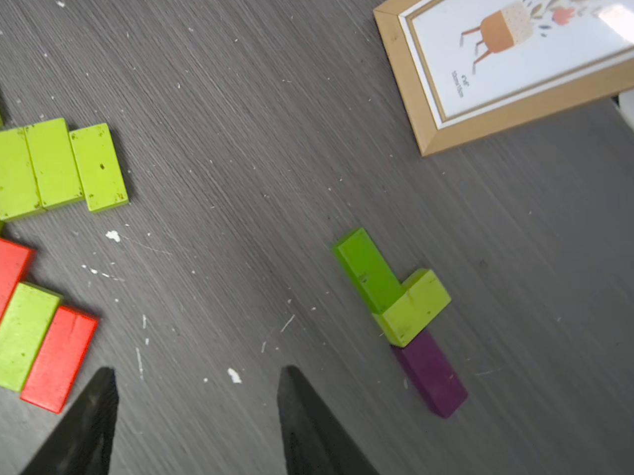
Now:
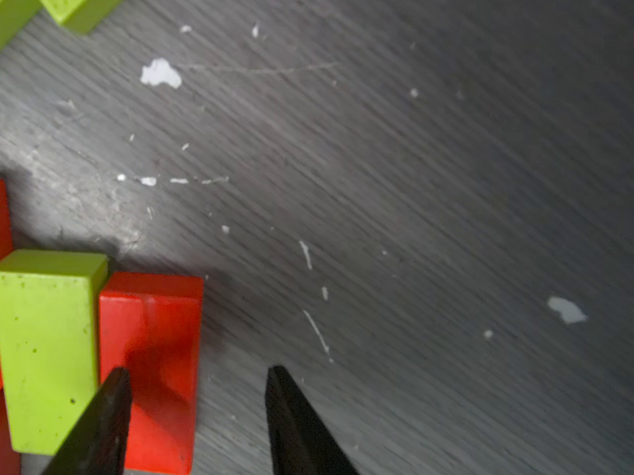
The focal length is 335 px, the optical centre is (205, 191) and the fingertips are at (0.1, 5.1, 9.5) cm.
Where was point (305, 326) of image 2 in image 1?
[134, 355]
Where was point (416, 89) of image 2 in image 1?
[194, 271]
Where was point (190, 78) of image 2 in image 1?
[122, 240]
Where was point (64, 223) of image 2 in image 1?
[52, 277]
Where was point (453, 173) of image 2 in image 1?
[201, 304]
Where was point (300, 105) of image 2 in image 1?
[156, 263]
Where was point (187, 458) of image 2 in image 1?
[61, 403]
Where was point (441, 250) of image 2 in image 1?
[193, 335]
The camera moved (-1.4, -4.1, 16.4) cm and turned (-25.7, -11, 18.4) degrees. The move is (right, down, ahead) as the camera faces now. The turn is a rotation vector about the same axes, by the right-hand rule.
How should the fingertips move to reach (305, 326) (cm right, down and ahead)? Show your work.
Match in image 1: (134, 355)
Lens distortion: small, but non-square pixels can throw off triangulation
Depth ~ 10.3 cm
Right of the camera ~ 3.1 cm
Down from the camera ~ 3.9 cm
Offset = (right, down, depth) - fingertips = (3.1, 3.9, 10.3) - (0.1, 5.1, 9.5) = (3.0, -1.2, 0.8) cm
Between the fingers? maybe
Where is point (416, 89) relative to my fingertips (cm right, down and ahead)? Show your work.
Match in image 1: (194, 271)
Lens distortion: small
Without the rotation = (194, 271) rotated by (25.7, 11, -18.4) degrees = (260, 109)
Disparity in x = 260 - 416 = -156 px
Pixels from centre = 260 - 205 = 55 px
Depth = (focal length * move right - pixels from centre * move ahead) / disparity = (335 * (-1.4) - 55 * 16.4) / (-156) = (-469 - 902) / (-156) = -1371 / (-156) = 8.8 cm
Right of the camera ~ 5.5 cm
Down from the camera ~ -2.5 cm
Offset = (right, down, depth) - fingertips = (5.5, -2.5, 8.8) - (0.1, 5.1, 9.5) = (5.4, -7.6, -0.7) cm
Between the fingers? no
